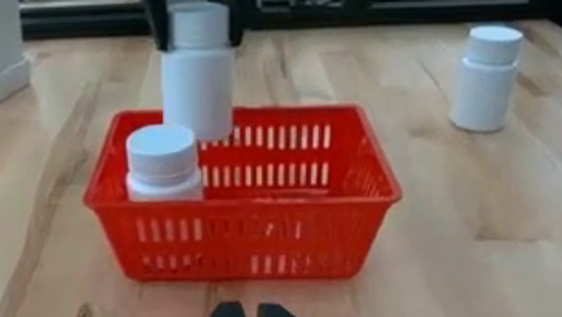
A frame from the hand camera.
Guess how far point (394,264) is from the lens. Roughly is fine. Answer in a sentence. The distance between the lens and point (394,264) is 34 cm.
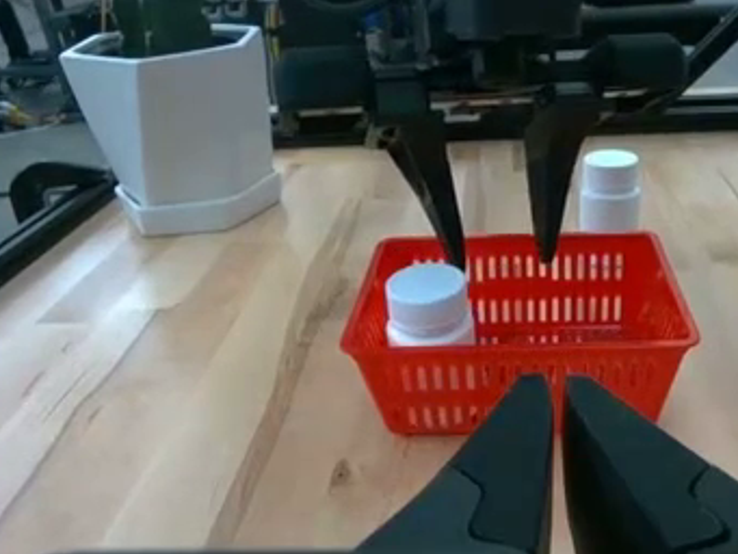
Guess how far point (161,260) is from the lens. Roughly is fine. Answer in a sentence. The distance between the lens and point (161,260) is 55 cm.
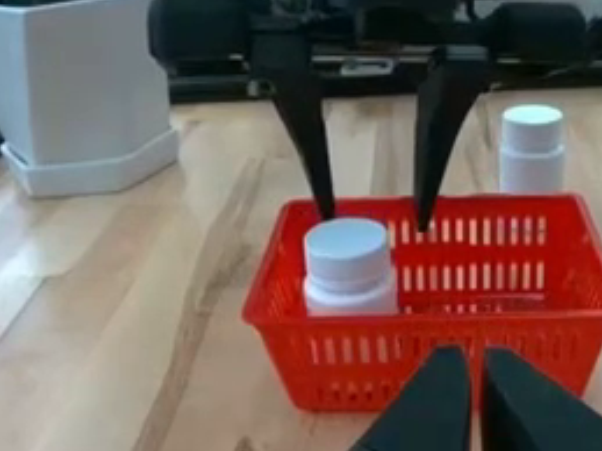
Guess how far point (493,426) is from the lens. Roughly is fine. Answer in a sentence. The distance between the lens and point (493,426) is 9 cm.
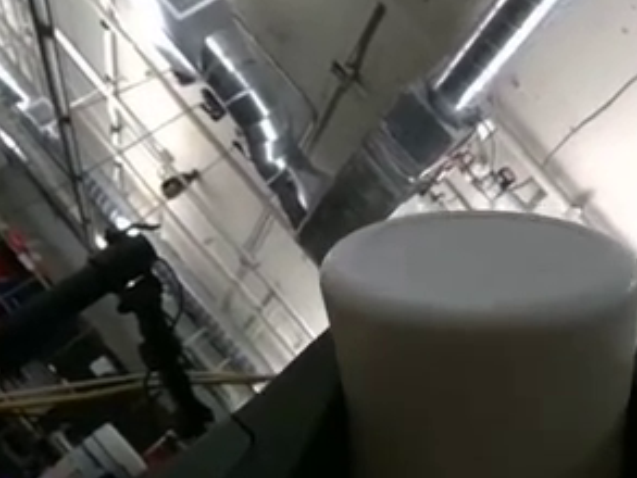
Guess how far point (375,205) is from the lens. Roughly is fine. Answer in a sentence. The distance between the lens and point (375,205) is 355 cm.
